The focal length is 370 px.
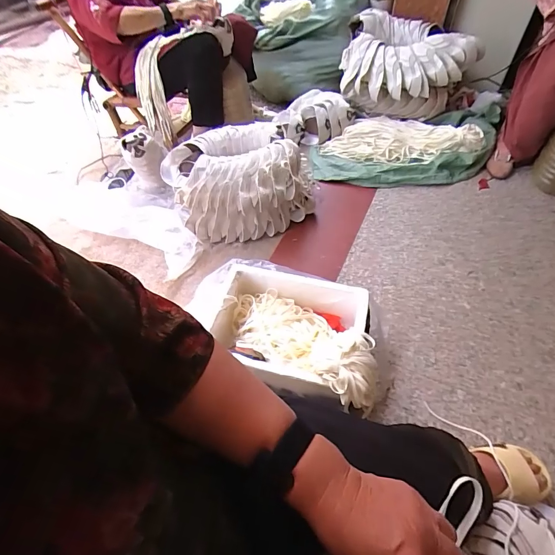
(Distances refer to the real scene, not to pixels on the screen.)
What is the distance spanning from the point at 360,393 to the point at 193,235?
752 mm

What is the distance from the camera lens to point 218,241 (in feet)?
3.94

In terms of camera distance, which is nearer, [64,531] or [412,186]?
[64,531]

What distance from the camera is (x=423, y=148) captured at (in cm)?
133.9

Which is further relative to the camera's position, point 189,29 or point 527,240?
point 189,29

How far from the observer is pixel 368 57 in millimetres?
1383

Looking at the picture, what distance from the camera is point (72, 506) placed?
0.626 feet

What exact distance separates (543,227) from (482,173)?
284mm

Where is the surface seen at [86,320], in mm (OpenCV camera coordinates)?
(-112, 26, 216)

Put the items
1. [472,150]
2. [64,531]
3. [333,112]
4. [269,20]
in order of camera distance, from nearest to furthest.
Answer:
1. [64,531]
2. [472,150]
3. [333,112]
4. [269,20]

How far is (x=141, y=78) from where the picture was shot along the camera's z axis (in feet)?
4.86

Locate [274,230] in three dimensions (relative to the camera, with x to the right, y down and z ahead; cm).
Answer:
(-0.9, -15.0, 118.7)

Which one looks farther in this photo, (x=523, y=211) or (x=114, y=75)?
(x=114, y=75)

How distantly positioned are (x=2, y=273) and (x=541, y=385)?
3.396 ft

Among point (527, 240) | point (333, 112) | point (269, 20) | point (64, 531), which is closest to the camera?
point (64, 531)

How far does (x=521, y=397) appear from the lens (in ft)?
2.75

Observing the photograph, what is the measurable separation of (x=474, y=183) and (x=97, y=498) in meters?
1.41

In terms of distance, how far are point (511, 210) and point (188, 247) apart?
1.06 meters

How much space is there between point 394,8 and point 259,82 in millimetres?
779

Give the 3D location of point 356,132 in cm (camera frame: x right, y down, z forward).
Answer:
(30.2, -55.8, 141.0)

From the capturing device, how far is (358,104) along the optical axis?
1512 millimetres

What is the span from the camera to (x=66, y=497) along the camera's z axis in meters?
0.19

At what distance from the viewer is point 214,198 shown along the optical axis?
3.642 ft
